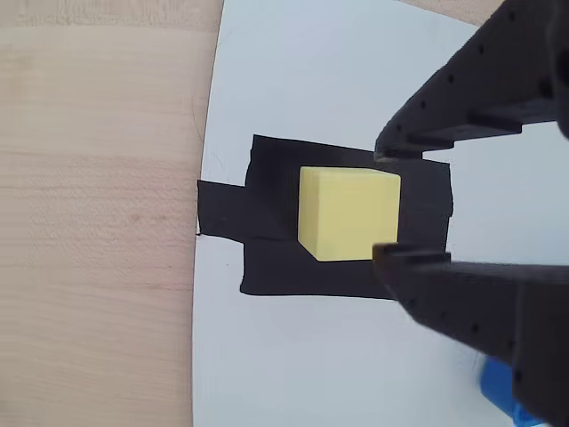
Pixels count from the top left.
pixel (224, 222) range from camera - 21.8 centimetres
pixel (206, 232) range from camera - 21.8 centimetres
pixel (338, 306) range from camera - 22.9 centimetres
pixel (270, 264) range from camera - 22.4 centimetres
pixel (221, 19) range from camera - 19.5 centimetres
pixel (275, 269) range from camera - 22.5 centimetres
